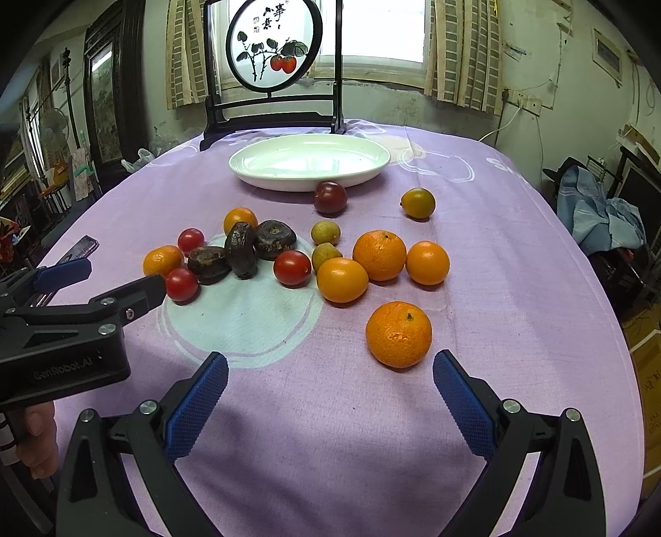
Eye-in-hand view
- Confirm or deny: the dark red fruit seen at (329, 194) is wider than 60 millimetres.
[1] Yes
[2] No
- 2
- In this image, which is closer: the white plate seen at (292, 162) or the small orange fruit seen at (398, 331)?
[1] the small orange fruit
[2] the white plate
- 1
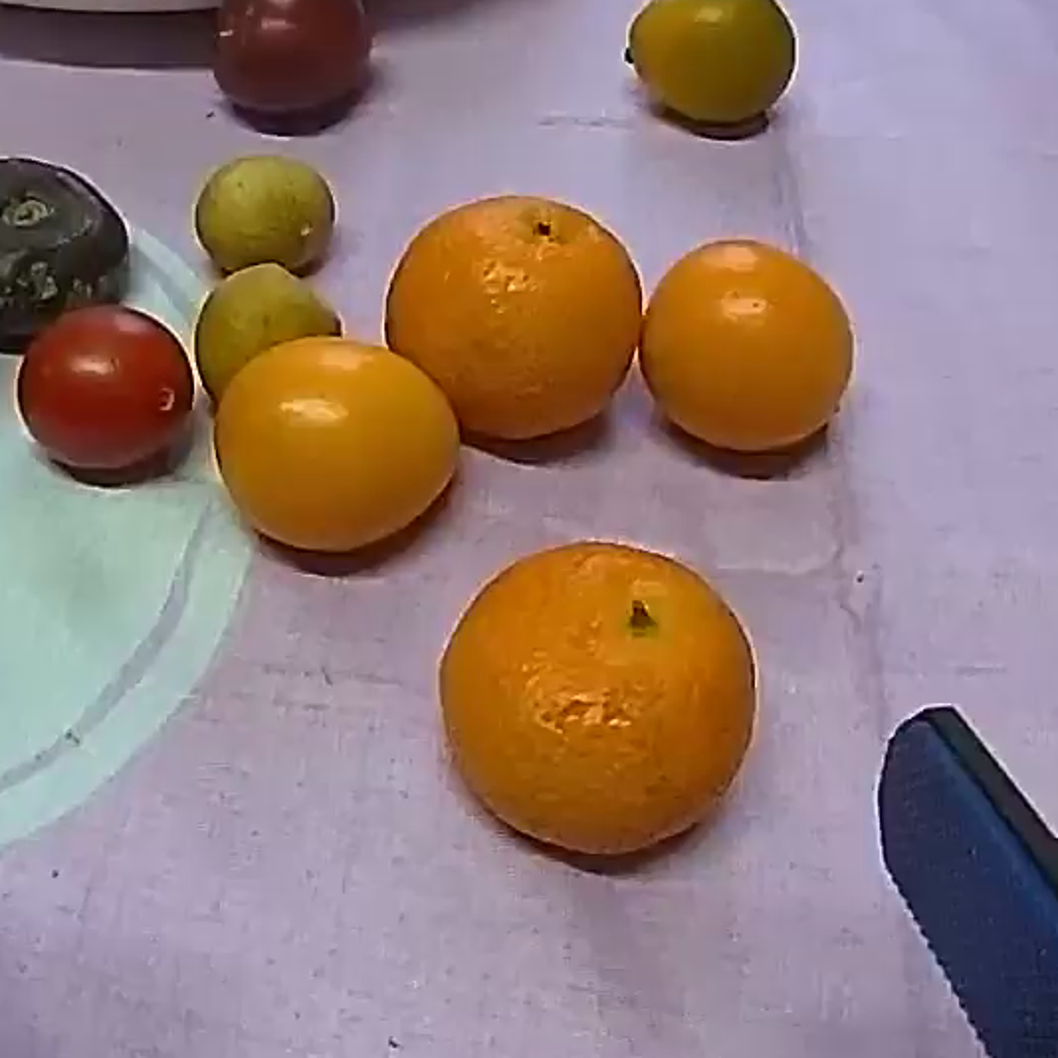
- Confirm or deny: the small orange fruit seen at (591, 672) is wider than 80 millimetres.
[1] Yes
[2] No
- 2
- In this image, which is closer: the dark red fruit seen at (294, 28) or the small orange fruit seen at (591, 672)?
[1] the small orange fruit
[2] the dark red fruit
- 1
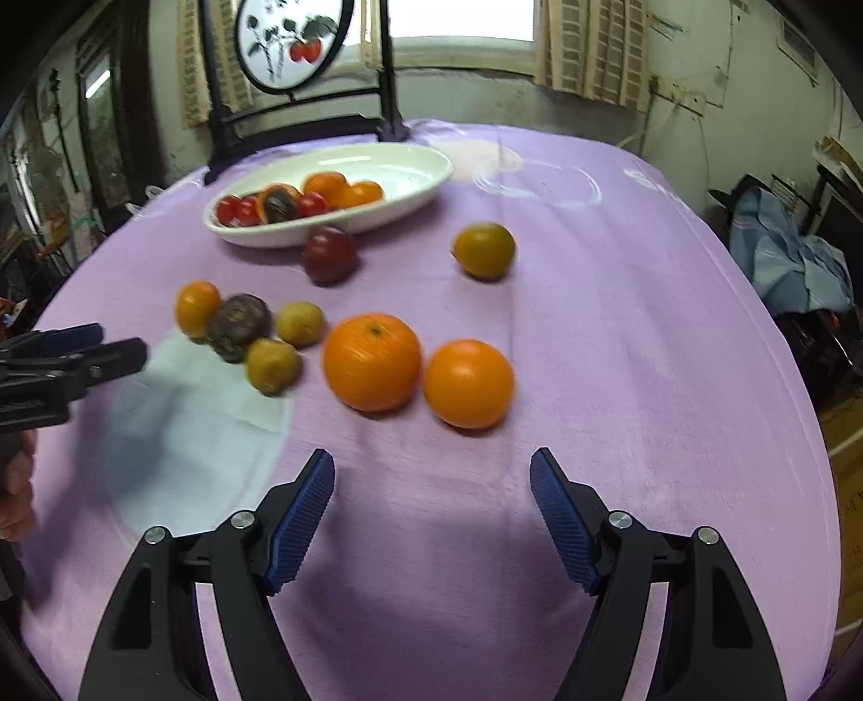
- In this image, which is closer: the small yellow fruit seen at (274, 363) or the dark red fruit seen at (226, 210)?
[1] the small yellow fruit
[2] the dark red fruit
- 1
